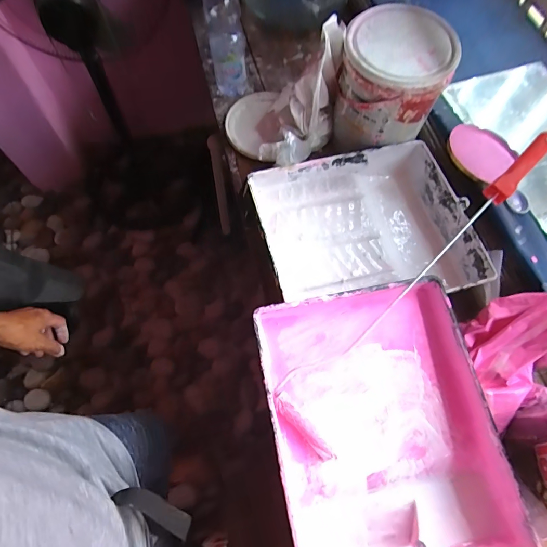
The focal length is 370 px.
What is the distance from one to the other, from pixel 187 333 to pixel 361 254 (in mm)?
905

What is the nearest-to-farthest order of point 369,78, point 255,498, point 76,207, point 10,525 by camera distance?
point 10,525
point 369,78
point 255,498
point 76,207

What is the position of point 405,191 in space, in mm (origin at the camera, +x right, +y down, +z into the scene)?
(259, -162, 717)

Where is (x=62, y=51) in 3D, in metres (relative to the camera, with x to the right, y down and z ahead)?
(-0.614, -0.644, 1.060)

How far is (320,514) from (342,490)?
0.139 ft

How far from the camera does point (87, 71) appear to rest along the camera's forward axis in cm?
114.8

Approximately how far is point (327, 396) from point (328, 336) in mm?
82

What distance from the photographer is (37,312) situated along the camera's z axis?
56.0 cm

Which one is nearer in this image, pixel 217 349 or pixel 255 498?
pixel 255 498

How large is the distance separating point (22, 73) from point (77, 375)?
3.243 ft

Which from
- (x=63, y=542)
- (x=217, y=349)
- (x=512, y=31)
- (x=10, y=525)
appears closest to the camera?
(x=10, y=525)

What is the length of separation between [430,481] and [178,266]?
120.0 centimetres

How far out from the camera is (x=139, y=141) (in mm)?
1458

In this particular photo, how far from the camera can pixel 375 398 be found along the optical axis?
50.7cm

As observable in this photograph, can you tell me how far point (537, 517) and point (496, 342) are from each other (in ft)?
0.726

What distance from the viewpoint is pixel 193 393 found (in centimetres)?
124.1

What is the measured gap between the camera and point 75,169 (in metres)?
1.499

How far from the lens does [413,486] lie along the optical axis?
489 millimetres

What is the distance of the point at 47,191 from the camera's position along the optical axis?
1.538 metres

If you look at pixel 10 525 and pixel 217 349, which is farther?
pixel 217 349

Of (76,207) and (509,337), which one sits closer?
(509,337)

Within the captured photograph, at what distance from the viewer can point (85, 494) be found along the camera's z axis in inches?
12.17

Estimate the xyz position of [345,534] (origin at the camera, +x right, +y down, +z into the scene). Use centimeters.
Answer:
(9.3, 33.5, 46.9)
